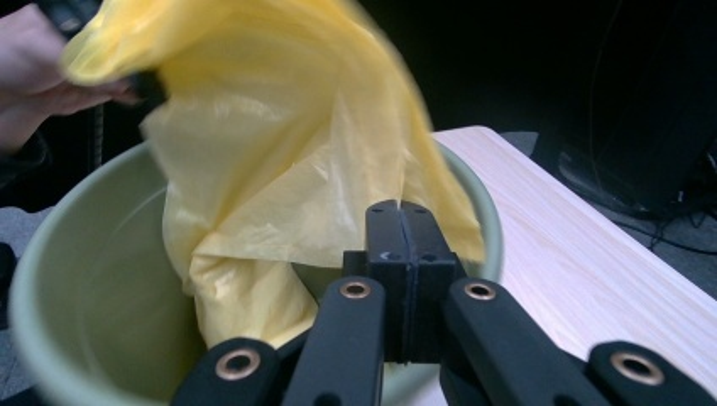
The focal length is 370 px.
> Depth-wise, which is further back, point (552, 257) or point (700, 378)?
point (552, 257)
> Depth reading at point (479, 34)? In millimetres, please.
1283 millimeters
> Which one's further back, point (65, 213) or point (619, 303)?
point (619, 303)
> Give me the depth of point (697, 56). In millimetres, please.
1173 millimeters
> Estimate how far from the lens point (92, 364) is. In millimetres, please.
162 millimeters
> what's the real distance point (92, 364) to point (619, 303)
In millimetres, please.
439 millimeters
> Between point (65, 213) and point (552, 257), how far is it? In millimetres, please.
442 millimeters
